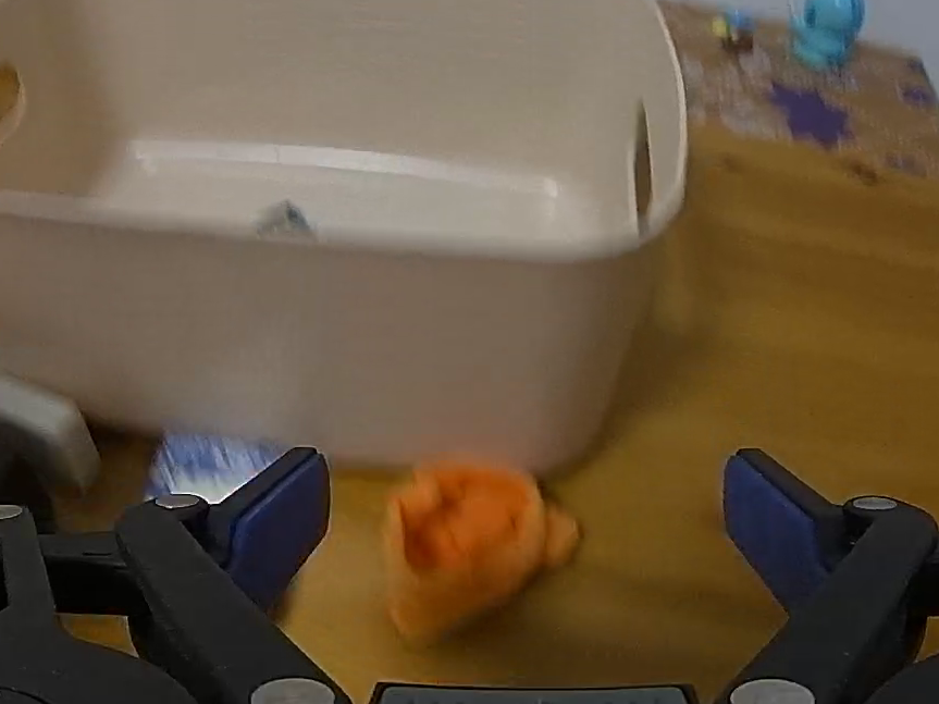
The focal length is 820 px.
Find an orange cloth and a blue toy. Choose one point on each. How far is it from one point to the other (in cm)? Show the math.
Orange cloth: at (467, 530), depth ≈ 23.9 cm
Blue toy: at (829, 20), depth ≈ 53.1 cm
Gap across the image ≈ 34.5 cm
Depth gap = 53.1 − 23.9 = 29.2 cm
Distance = √(gap across the image² + depth gap²) = √(34.5² + 29.2²) = 45.2 cm
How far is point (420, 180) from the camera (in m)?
0.395
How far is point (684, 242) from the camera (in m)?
0.390
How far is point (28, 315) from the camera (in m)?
0.218
